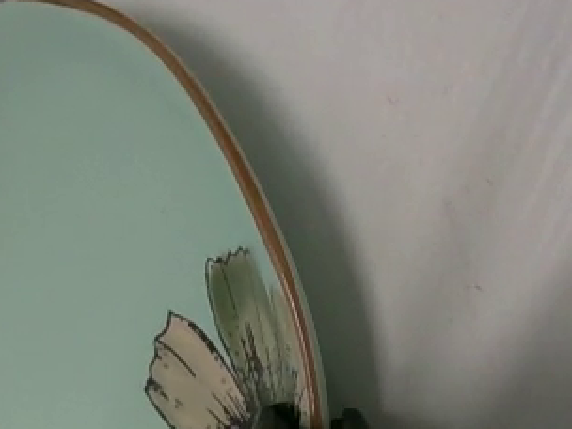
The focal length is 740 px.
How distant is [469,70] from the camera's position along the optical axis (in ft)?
0.42

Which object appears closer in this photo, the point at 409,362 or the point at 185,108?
the point at 409,362

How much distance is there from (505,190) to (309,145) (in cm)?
4.4

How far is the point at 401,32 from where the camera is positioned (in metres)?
0.14

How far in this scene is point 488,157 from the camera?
0.12 metres

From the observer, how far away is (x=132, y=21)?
175 millimetres

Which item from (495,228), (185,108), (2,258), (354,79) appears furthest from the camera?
(2,258)

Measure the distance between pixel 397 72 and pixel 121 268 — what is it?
89 mm

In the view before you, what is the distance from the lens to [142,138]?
0.582 feet

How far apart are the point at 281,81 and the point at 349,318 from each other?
50 mm

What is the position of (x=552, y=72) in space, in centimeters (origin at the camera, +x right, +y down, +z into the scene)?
(4.2, -2.2, 11.6)

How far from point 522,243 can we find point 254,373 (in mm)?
65

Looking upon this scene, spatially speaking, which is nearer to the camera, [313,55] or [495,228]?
[495,228]

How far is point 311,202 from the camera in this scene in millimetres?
150

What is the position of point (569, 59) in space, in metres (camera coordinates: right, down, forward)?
(0.043, -0.024, 0.115)

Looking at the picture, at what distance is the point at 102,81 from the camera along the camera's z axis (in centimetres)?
18.3

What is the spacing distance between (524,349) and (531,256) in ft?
0.05

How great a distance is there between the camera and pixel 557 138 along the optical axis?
116 mm

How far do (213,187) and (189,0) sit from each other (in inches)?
1.73

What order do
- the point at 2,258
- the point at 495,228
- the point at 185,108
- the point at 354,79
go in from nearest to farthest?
the point at 495,228
the point at 354,79
the point at 185,108
the point at 2,258

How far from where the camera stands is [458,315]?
0.418 feet

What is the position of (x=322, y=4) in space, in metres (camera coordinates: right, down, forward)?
(0.007, -0.040, 0.149)

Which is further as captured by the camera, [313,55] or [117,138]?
[117,138]
